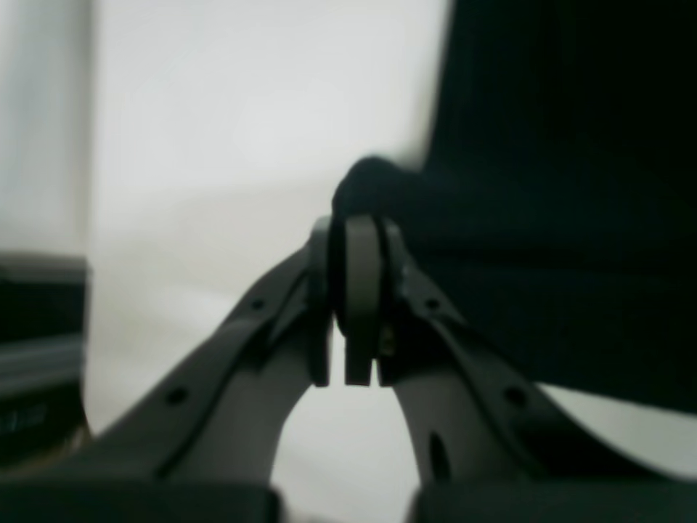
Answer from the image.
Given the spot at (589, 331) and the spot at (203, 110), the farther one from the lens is the spot at (203, 110).
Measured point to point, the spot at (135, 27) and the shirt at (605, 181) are 15 inches apart.
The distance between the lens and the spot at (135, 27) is 13 inches.
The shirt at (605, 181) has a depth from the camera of 7 inches.
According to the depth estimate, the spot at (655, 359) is 7 inches from the camera.
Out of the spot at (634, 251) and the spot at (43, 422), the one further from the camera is the spot at (43, 422).
